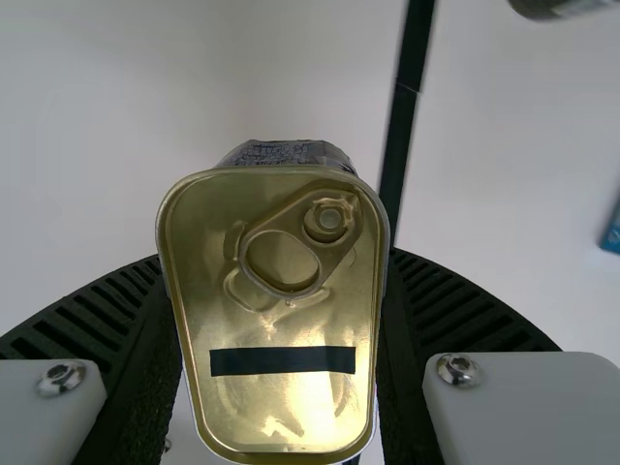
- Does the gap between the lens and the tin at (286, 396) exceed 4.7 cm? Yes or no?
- Yes
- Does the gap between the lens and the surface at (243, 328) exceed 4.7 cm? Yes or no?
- Yes
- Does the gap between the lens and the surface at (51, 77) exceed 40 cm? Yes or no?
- No
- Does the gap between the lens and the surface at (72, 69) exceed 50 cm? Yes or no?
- No
